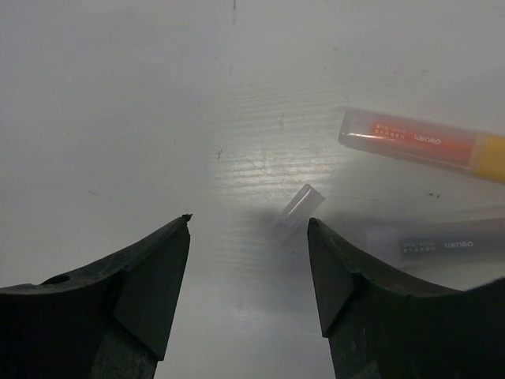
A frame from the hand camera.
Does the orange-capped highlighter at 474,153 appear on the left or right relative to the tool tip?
right

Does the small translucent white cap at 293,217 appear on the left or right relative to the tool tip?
right

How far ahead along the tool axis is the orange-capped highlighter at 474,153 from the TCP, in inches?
around 1.6 in

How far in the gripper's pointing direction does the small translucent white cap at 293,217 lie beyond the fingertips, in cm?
around 3.8 cm

